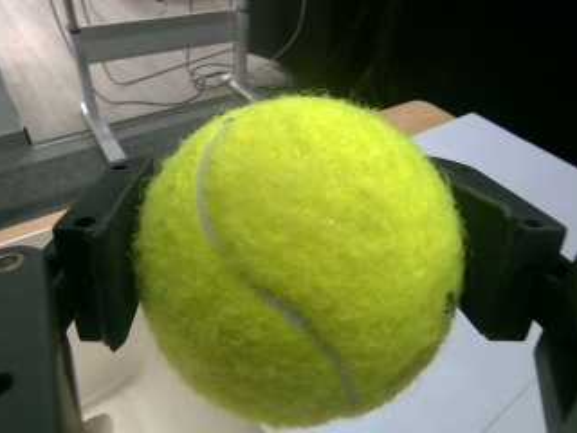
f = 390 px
What's the distance to the fuzzy yellow-green tennis ball @ (296, 262) from the camera position?
[A] 68 mm
[B] 119 mm
[A]
The point at (493, 322) vs the point at (179, 116), which is nearer the lens?
[A] the point at (493, 322)
[B] the point at (179, 116)
[A]
Work out how far the point at (100, 143) is from the camera's viewpoint.
[A] 1524 mm
[B] 336 mm
[C] 557 mm
[D] 921 mm
[A]
What's the depth to the point at (42, 87)?
[A] 979 mm
[B] 1846 mm
[B]
What's the camera's distance to the point at (211, 329)?
[A] 46 mm
[B] 72 mm
[B]
depth from camera for the point at (105, 298)
[A] 38 mm
[B] 9 mm
[C] 78 mm
[D] 19 mm
[C]
How far does the point at (215, 168) lie from the point of view of this shot?
[A] 119 mm
[B] 73 mm
[B]
